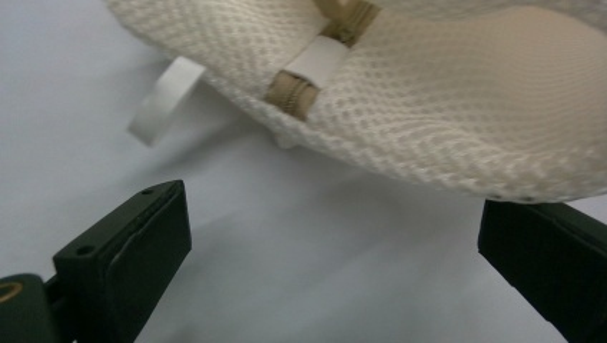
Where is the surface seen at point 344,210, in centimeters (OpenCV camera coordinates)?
(1.8, 1.8, 14.2)

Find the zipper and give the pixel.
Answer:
(325, 55)

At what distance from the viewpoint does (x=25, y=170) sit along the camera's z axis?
4.88 inches

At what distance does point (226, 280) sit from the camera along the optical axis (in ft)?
0.401

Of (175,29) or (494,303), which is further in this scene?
(494,303)

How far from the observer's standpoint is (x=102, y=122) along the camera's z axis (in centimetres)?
13.7

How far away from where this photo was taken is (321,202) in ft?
0.464

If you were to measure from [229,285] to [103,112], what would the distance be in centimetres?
9.6

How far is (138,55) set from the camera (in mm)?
152

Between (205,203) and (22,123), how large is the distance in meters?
0.085

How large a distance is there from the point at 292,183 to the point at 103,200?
7.9cm

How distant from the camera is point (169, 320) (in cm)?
11.4

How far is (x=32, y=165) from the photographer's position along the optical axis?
0.411 ft

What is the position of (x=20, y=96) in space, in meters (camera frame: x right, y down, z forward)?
(-0.123, -0.033, 0.135)

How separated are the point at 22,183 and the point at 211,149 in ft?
0.241

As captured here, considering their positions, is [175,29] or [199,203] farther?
[199,203]

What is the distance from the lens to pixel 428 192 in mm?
154
